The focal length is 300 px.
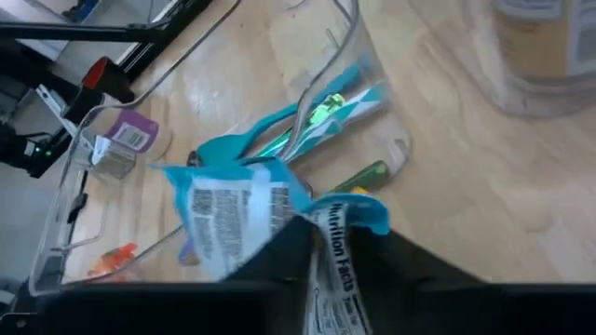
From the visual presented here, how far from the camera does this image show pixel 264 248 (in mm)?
73

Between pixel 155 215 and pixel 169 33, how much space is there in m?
0.370

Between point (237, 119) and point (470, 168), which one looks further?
point (237, 119)

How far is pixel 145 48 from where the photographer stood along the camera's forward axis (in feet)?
1.855

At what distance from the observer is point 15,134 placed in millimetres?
678

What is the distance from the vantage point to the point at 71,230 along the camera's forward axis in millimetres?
485

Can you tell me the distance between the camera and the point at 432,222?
169mm

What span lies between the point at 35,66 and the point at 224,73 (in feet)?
1.378

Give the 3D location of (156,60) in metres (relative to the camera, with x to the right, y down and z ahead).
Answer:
(-0.273, -0.209, 0.570)

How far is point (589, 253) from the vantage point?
12.7cm

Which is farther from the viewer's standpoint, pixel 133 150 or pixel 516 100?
pixel 133 150

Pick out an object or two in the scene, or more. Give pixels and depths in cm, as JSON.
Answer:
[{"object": "crumpled blue packet", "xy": [252, 209], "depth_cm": 11.9}, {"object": "bin", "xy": [349, 38], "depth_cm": 27.5}]

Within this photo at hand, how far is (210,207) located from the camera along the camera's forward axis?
0.134 m

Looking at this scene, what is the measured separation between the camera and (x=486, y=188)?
6.29 inches

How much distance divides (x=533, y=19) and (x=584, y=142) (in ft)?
0.225

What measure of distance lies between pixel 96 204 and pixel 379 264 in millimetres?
515

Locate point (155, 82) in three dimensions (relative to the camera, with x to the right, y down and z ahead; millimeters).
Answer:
(-252, -153, 524)

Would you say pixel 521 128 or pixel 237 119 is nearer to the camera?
pixel 521 128
